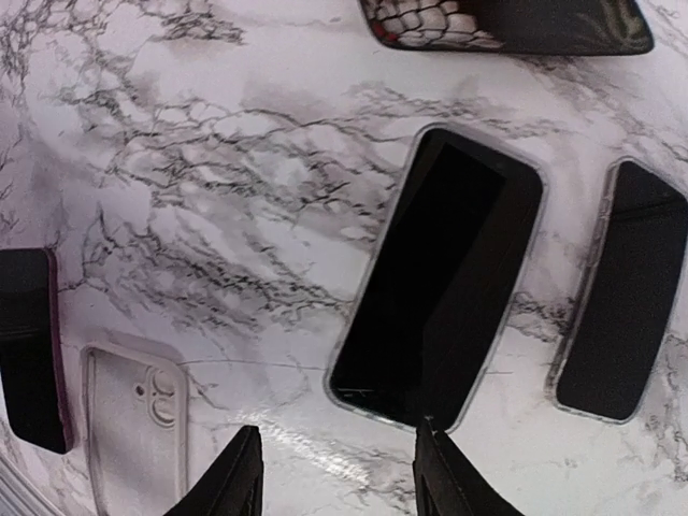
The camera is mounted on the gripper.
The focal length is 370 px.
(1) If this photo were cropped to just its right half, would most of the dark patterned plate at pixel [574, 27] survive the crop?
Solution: Yes.
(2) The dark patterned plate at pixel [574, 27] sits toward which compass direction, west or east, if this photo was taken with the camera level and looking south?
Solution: West.
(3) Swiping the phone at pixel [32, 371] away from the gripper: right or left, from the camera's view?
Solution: Left.
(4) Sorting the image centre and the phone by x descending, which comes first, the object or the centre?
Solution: The centre.
